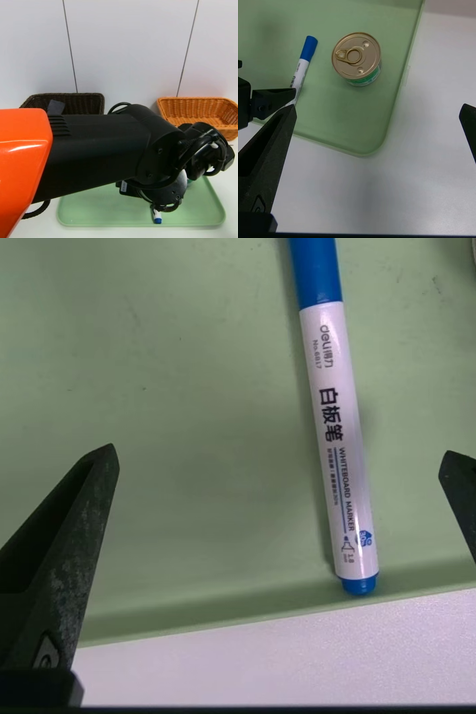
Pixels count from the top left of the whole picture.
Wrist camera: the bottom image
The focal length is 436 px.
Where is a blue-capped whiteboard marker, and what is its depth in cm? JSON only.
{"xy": [337, 451], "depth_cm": 15.6}
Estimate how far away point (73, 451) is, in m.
0.173
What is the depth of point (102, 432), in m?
0.171
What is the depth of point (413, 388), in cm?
16.5
